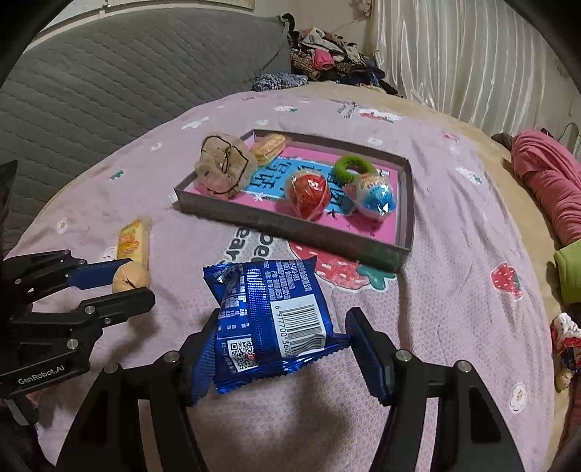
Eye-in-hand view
**What is the direct line distance between the crinkled blue foil snack packet at 268,319 and the spot at 367,149 (mm)? Answer in JSON.**
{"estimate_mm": 356}

**What is the direct line distance between the spot at 266,438 and the spot at 132,239 (mm)? Answer in JSON.**
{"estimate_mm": 229}

**What is the direct line distance between the spot at 424,279 and the spot at 236,116 (mm)? Answer in JSON.**
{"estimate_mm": 598}

**What is the direct line distance between the spot at 219,255 and the spot at 174,220 (mm)? Answer in JSON.**
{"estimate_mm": 101}

**Which is the closer of the two, the crinkled blue foil snack packet at 268,319 or the spot at 424,279? Answer in JSON.**
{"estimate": "crinkled blue foil snack packet at 268,319"}

